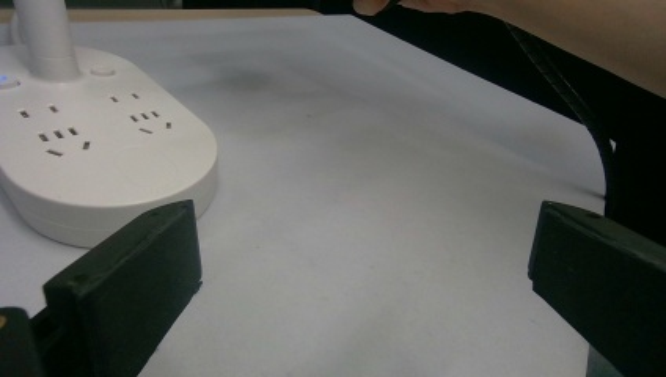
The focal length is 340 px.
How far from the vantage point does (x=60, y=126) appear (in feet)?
0.59

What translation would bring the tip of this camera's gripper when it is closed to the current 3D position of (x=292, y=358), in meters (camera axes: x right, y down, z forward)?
(-0.028, 0.069, 0.039)

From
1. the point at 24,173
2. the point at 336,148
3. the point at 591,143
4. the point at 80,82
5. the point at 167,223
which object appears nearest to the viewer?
the point at 167,223

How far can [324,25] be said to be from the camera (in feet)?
1.81

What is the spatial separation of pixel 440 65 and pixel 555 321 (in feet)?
1.49

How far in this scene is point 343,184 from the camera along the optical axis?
256 mm

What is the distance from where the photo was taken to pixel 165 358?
0.455 feet

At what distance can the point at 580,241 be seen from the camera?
0.07 metres

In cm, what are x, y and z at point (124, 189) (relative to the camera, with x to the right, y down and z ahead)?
(-9.9, 0.0, 16.0)

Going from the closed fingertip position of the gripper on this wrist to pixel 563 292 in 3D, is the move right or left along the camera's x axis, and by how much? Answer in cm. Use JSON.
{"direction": "right", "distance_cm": 4.1}

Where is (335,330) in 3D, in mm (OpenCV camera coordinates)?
(1, 70, 168)

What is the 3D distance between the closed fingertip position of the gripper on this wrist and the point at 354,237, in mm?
107

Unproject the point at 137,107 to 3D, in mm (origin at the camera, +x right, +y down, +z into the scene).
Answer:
(-122, -51, 211)

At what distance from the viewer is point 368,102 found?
0.38 m

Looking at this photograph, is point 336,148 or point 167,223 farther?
point 336,148

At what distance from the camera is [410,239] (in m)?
0.23

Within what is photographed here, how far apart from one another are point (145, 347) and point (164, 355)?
8.7cm

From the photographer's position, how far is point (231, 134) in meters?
0.27

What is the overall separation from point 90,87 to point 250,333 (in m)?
0.18

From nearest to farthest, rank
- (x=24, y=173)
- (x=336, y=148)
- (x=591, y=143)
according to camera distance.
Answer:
(x=24, y=173)
(x=336, y=148)
(x=591, y=143)

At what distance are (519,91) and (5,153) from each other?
2.096 ft

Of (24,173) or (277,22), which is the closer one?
(24,173)

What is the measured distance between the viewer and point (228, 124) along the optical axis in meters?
0.28

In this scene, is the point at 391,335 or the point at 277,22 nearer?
the point at 391,335

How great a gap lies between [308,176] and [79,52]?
0.19 meters

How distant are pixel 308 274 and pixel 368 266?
0.04 metres

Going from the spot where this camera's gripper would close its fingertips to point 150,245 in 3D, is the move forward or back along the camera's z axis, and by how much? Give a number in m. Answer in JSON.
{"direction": "back", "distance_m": 0.047}
